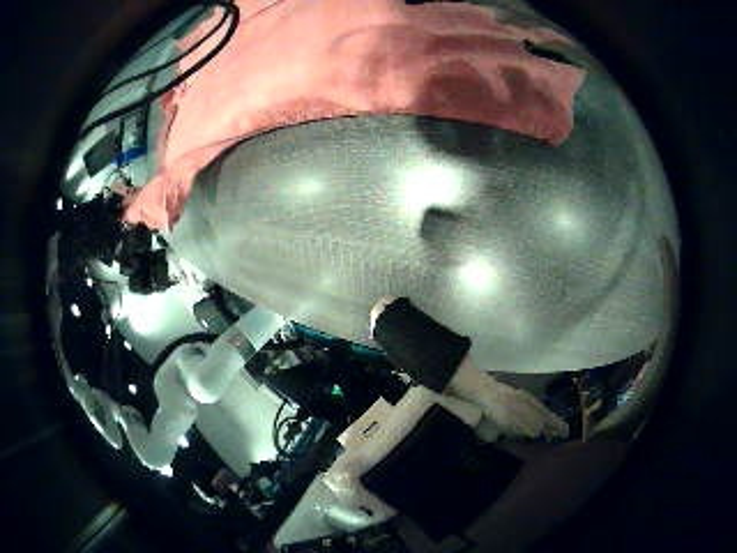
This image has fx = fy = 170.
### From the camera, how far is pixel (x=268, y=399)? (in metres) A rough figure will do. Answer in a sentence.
Relative to the camera, pixel (x=268, y=399) sits at a depth of 3.21 m.

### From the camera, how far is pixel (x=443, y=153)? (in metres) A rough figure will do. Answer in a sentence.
Relative to the camera, pixel (x=443, y=153) sits at a depth of 0.08 m.

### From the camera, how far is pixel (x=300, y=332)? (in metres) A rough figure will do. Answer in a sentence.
Relative to the camera, pixel (x=300, y=332) sits at a depth of 0.49 m.

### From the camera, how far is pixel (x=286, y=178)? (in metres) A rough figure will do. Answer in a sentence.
Relative to the camera, pixel (x=286, y=178) sits at a depth of 0.13 m.

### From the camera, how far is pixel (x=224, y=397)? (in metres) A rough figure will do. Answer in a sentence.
Relative to the camera, pixel (x=224, y=397) sits at a depth of 2.74 m.

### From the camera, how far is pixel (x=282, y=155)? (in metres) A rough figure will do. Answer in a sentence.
Relative to the camera, pixel (x=282, y=155) sits at a depth of 0.12 m.

